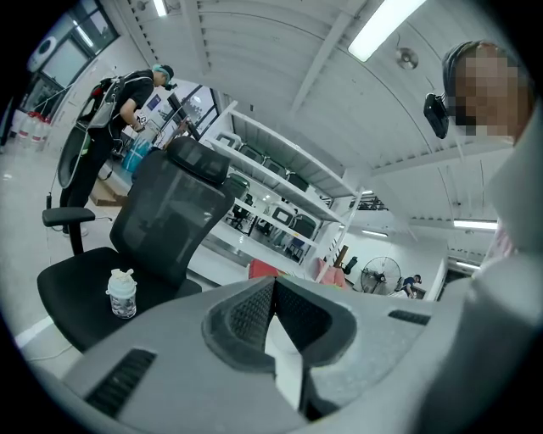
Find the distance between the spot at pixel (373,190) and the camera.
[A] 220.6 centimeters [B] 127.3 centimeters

[A] 220.6 centimeters

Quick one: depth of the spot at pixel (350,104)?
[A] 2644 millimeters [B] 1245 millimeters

[B] 1245 millimeters

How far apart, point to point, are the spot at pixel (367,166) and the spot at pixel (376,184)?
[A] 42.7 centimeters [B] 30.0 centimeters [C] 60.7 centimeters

[A] 42.7 centimeters

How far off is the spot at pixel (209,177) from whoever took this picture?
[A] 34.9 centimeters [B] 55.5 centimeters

[B] 55.5 centimeters

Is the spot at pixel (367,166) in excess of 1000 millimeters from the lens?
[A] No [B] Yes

[B] Yes

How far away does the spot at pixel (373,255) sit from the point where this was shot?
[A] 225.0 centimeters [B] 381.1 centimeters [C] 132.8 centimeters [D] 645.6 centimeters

[B] 381.1 centimeters

